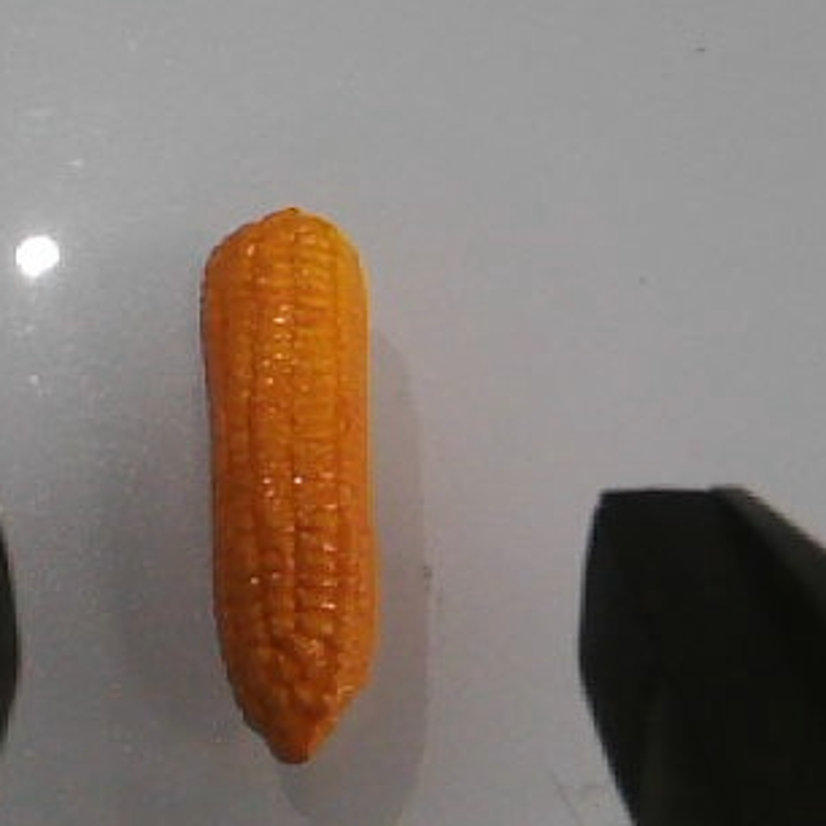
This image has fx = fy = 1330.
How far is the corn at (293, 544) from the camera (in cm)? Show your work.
Real size ≈ 13.4 cm
Endpoints: (280, 214), (302, 759)
Size in pixels = √((302 − 280)² + (759 − 214)²) = 545 px
Depth = focal length × real size ÷ size in pixels = 1330 × 13.4 ÷ 545 = 32.7 cm
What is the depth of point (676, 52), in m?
0.417
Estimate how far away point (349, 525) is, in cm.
31.6
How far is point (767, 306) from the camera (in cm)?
37.2
